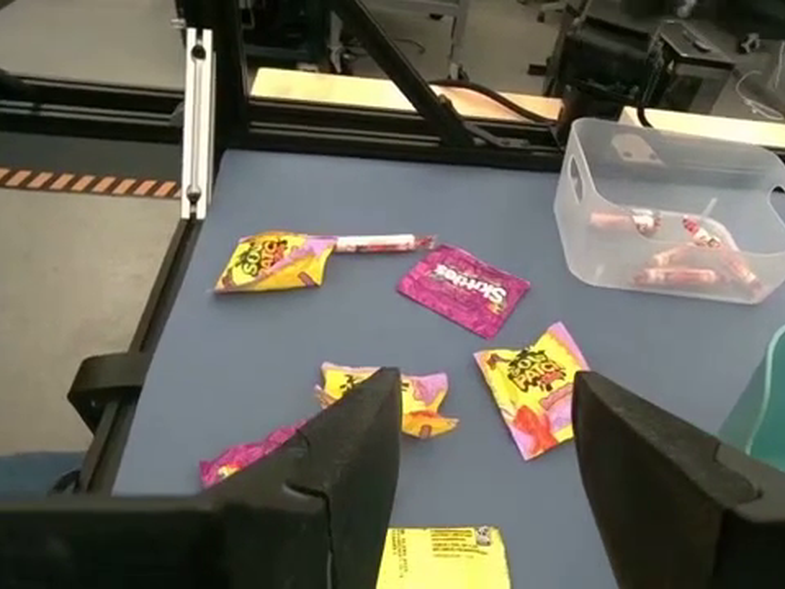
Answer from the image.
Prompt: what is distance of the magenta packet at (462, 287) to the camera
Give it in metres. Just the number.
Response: 0.402

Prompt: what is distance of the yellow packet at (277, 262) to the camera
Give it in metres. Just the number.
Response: 0.378

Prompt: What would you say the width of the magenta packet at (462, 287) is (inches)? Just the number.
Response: 3.1

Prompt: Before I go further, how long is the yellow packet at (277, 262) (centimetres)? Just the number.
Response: 6.9

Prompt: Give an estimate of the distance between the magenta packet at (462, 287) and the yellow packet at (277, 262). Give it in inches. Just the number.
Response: 5.4

